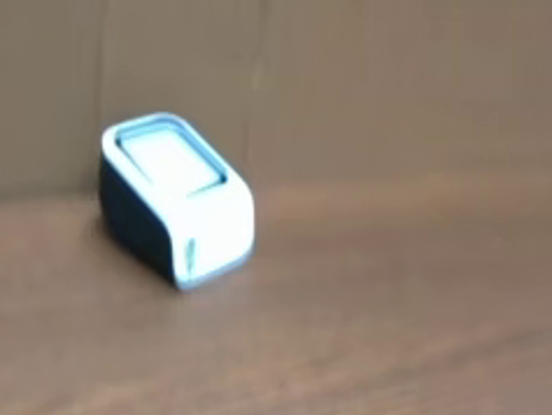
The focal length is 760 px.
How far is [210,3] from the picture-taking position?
0.66m

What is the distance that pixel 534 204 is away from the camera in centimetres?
80.5

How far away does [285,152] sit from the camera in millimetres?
765

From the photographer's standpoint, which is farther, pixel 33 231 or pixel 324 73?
pixel 324 73

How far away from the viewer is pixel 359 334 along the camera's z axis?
57.4 centimetres

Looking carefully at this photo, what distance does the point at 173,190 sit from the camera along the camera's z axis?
582 millimetres

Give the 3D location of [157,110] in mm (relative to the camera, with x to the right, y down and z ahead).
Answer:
(-110, -88, 688)

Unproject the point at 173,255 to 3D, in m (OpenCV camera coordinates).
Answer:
(-0.079, 0.036, 0.568)

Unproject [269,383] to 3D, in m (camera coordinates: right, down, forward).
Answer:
(-0.007, 0.117, 0.512)

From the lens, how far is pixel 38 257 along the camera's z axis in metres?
0.59

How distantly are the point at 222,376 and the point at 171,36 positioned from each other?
1.004 ft

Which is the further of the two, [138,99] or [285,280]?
[138,99]

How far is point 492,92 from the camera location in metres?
0.82

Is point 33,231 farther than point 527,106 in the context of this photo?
No

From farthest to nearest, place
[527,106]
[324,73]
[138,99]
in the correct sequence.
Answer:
1. [527,106]
2. [324,73]
3. [138,99]

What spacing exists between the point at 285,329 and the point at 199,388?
0.308 feet

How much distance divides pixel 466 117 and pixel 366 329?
0.33 metres

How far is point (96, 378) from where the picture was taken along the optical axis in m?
0.49

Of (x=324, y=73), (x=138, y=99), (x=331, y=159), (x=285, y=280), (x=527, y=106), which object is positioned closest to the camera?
(x=285, y=280)

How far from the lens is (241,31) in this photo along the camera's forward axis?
26.84 inches

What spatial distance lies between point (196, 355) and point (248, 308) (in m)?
0.07

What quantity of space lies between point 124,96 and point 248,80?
117 mm

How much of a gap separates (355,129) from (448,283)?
0.654 ft
